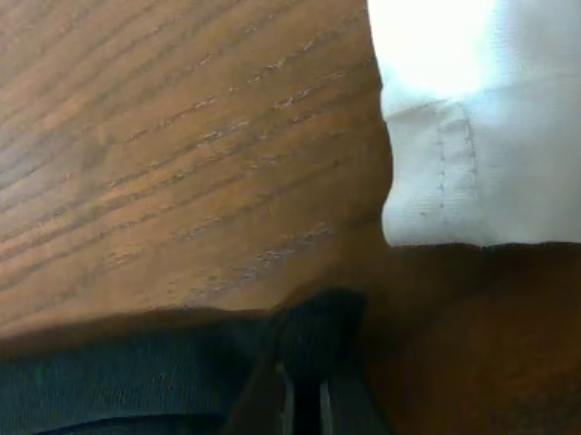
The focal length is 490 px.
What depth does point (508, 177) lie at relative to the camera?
0.082 m

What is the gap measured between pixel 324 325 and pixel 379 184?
29mm

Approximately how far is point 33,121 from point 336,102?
9.1cm

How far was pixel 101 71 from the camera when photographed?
12.9cm

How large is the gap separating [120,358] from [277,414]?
6.9cm

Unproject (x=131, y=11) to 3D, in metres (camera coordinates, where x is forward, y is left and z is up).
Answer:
(0.126, 0.041, 0.054)

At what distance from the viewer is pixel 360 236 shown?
0.097 meters

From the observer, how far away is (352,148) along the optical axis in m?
0.098

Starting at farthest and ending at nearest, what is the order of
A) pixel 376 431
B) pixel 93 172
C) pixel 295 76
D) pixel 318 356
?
pixel 93 172 > pixel 295 76 > pixel 318 356 > pixel 376 431

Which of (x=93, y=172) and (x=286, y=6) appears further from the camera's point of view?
(x=93, y=172)

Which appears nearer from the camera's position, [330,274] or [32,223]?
[330,274]

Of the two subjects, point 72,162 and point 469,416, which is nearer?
point 469,416

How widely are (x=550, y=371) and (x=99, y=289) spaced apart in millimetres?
103

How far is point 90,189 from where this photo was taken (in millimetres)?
129

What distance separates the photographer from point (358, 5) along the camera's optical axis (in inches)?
3.89

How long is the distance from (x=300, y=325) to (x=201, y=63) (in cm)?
6.5

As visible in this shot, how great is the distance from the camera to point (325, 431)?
0.062 metres

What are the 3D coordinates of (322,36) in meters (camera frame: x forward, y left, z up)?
(0.102, -0.007, 0.039)

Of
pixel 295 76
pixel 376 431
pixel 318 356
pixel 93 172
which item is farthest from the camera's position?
pixel 93 172

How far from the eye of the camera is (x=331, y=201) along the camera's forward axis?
0.100m

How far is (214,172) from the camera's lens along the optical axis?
0.369 feet

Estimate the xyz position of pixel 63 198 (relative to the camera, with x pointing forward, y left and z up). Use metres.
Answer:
(0.133, 0.061, 0.005)
